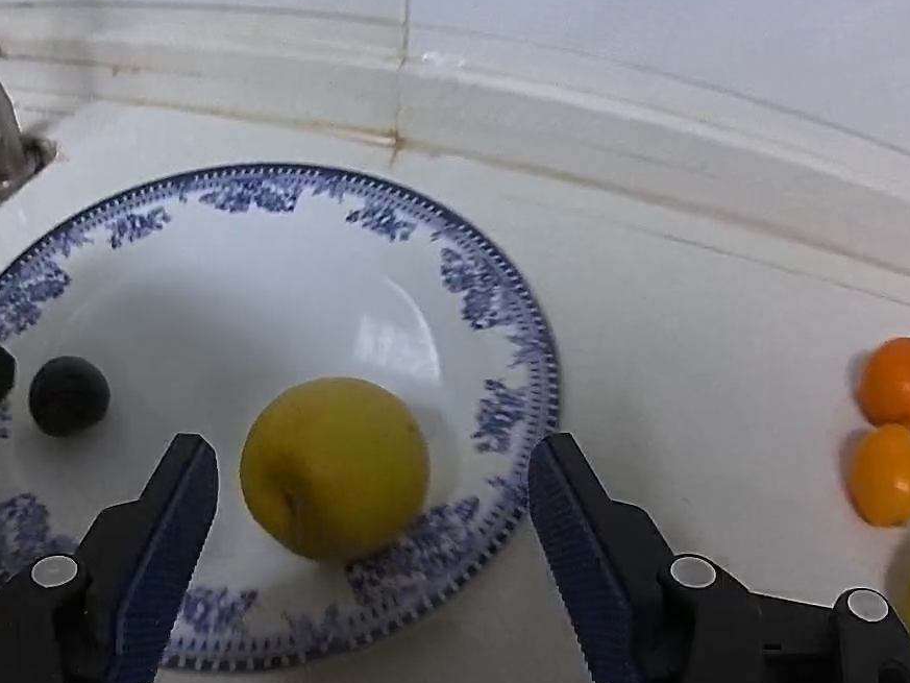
Query: Any idea how wide the big yellow fruit @ 331,466 is? Give it in cm. Return JSON.
Result: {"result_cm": 4.9}
Query: Which has the lower depth value, the dark fruit @ 69,393 or the white countertop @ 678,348? Return JSON.
Result: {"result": "dark fruit"}
Query: Estimate, in the real 3D scene, the distance from the white countertop to the blue-and-white patterned plate @ 499,303. Give it in cm. Return JSON.
Result: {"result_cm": 7.6}
